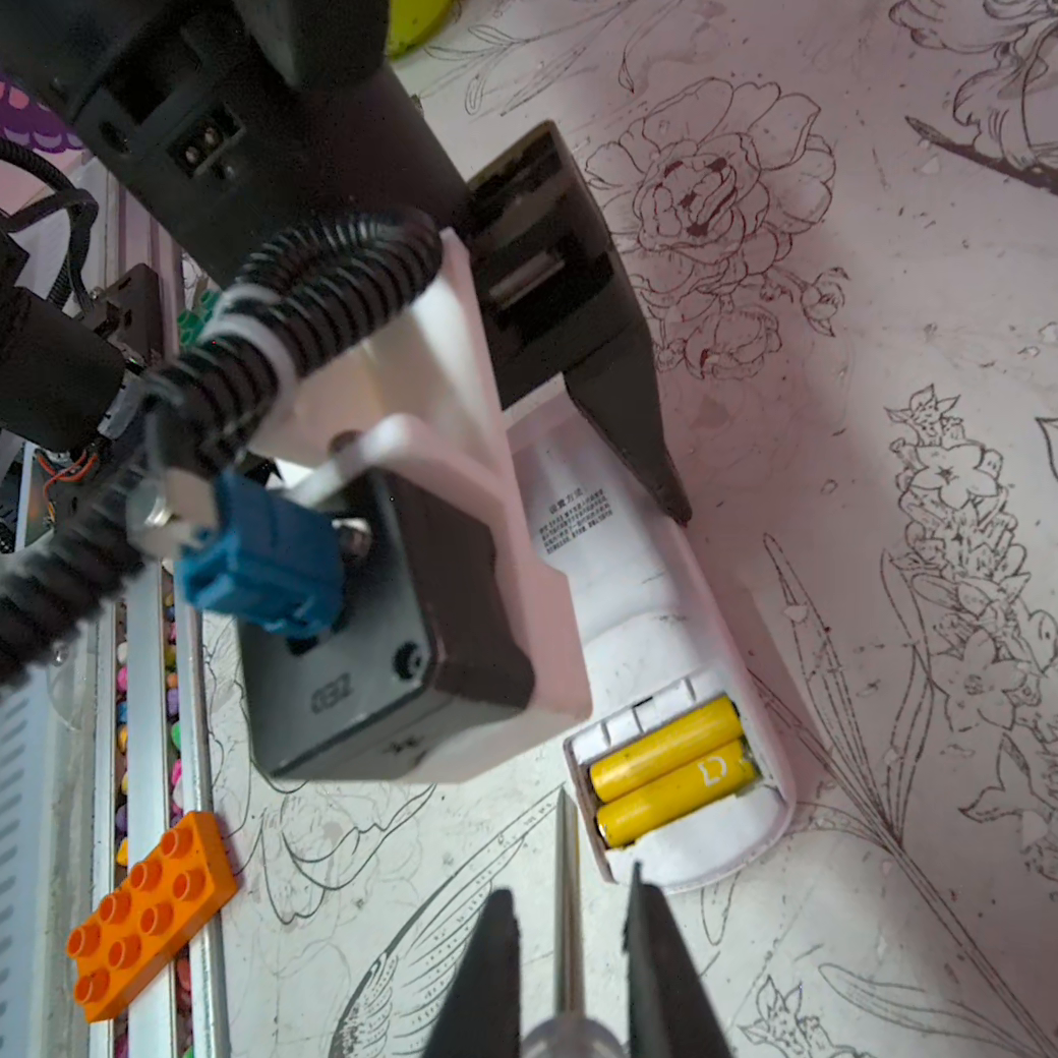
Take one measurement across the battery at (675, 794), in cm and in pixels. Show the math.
True span ≈ 4.2 cm
Opposite edges: (602, 832), (748, 758)
Span in pixels = sqrt((748 - 602)^2 + (832 - 758)^2) = 164 px
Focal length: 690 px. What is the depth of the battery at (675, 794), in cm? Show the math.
Depth = focal length * true span / span in pixels = 690 * 4.2 / 164 = 17.7 cm
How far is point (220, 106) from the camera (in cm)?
12.3
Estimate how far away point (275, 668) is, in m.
0.089
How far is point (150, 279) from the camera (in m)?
0.418
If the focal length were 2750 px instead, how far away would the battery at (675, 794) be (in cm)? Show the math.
Depth = focal length * true span / span in pixels = 2750 * 4.2 / 164 = 70.4 cm
